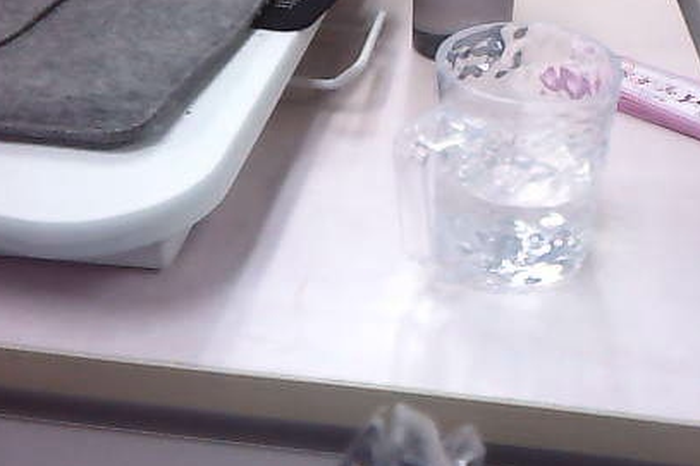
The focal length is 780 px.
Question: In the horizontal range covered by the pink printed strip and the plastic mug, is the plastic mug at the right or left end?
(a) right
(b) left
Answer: (b) left

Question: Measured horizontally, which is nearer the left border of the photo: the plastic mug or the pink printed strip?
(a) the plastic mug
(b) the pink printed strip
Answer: (a) the plastic mug

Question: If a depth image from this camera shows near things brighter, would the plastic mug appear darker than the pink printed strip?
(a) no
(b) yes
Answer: (a) no

